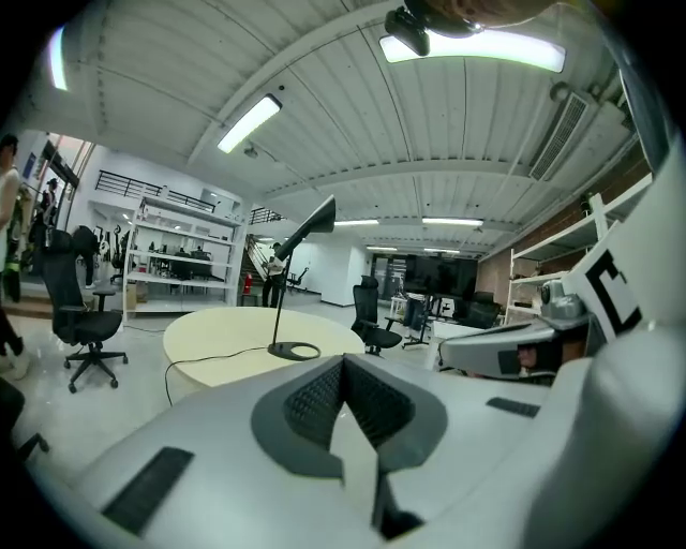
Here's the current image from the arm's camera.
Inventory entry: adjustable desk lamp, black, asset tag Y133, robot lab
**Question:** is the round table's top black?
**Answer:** No, the tabletop is a pale cream color.

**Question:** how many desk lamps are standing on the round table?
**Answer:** Just one

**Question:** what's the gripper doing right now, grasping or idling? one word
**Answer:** Idling

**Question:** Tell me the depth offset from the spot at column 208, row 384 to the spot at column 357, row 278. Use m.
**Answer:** 5.5

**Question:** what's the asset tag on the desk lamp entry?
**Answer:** The desk lamp's asset tag is Y133.

